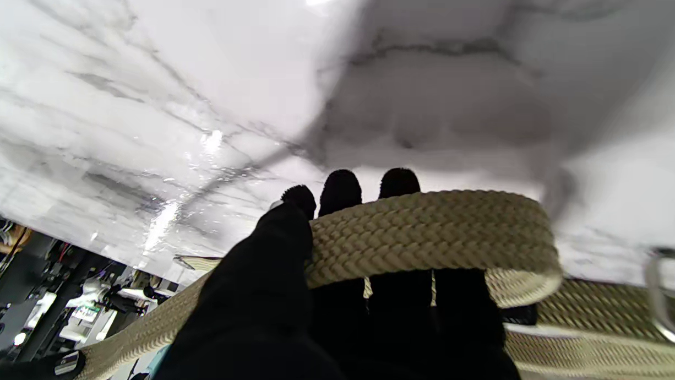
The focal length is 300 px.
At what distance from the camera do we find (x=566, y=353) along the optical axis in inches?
10.88

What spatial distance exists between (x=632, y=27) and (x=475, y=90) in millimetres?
37

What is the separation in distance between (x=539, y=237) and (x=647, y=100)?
0.048 meters

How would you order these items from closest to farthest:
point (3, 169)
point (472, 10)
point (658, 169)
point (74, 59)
point (472, 10) → point (658, 169) → point (74, 59) → point (3, 169)

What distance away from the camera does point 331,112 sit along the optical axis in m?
0.122

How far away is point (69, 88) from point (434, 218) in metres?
0.194

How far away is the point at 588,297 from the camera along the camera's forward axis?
178 millimetres

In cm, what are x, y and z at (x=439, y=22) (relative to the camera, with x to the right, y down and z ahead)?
(2.8, -4.5, 8.3)

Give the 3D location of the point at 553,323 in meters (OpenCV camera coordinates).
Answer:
(0.132, 0.082, 0.181)

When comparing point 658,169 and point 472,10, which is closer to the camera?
point 472,10

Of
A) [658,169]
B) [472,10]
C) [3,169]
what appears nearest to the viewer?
[472,10]

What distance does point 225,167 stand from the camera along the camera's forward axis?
0.603 feet

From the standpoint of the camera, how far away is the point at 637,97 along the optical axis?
3.38 inches

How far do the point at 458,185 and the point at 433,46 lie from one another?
70 millimetres

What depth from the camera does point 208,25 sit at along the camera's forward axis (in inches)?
4.05

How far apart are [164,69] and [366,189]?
108 mm

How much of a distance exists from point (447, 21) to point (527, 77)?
0.097ft

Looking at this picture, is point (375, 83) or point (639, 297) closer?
point (375, 83)

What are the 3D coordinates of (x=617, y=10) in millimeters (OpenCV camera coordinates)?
(65, -42, 71)

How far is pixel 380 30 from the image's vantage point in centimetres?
9.0

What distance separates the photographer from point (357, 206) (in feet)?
0.325

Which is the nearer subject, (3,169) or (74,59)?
(74,59)

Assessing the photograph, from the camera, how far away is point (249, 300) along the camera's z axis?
0.200 feet
